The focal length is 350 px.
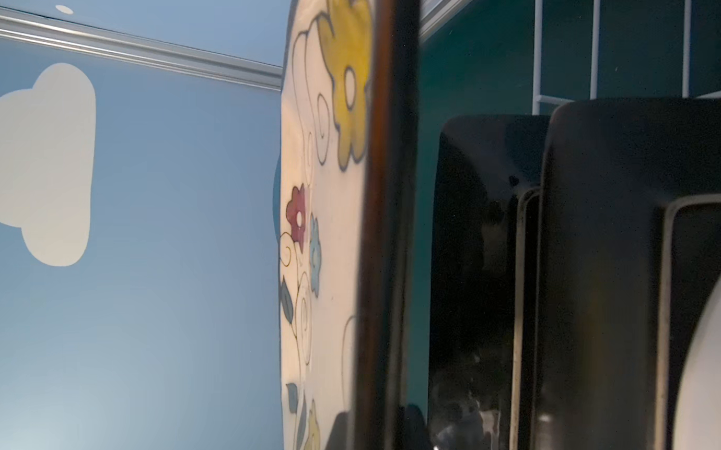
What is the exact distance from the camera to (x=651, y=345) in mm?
116

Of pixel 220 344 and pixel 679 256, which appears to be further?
pixel 220 344

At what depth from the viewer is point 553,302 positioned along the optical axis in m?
0.129

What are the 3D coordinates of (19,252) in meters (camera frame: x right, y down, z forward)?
(-0.549, 0.042, 0.576)

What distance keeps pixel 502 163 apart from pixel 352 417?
0.478ft

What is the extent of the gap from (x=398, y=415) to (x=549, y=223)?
3.90 inches

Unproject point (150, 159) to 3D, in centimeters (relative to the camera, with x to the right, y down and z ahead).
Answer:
(-38.3, -11.2, 64.9)

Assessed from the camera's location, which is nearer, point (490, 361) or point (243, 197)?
point (490, 361)

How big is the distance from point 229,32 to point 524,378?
2.129 feet

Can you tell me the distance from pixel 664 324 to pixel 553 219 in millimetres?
47

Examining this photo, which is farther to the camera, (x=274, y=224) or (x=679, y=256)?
(x=274, y=224)

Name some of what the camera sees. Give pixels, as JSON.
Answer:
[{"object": "lifted plate", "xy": [324, 264]}]

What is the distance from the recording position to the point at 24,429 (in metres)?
0.576

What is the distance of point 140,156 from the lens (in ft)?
2.108

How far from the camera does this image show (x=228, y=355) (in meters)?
0.701

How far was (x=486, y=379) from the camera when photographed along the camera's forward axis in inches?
6.80

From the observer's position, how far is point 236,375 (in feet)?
2.317

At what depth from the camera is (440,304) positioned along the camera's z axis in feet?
0.585
